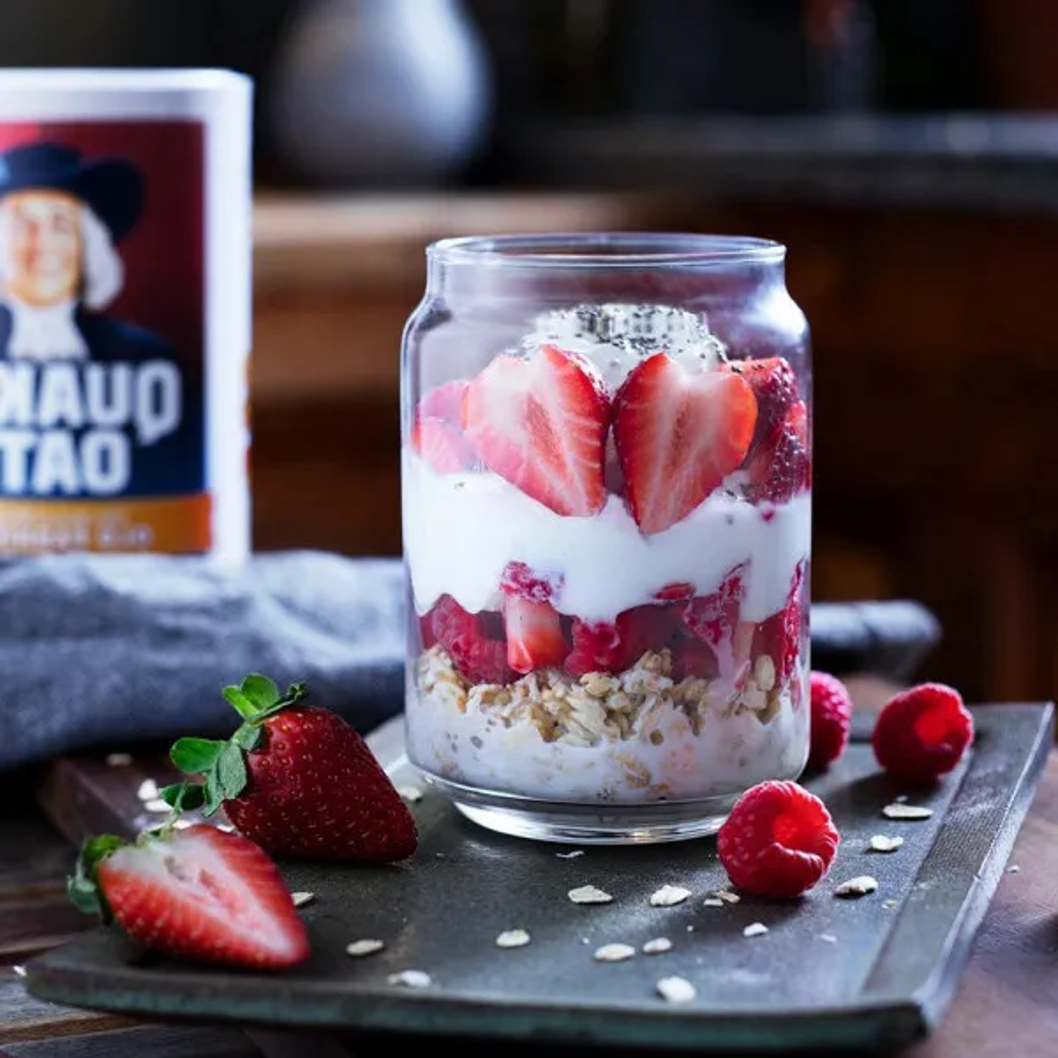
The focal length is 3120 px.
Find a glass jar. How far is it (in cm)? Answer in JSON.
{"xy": [603, 529], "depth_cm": 57.9}
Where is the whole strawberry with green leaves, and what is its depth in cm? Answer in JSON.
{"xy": [295, 780], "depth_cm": 57.0}
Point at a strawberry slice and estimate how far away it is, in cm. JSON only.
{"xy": [194, 896], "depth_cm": 52.2}
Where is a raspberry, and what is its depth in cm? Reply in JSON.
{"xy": [778, 840], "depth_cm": 56.4}
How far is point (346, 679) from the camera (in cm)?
70.8
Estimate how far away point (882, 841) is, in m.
0.589
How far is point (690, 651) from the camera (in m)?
0.585
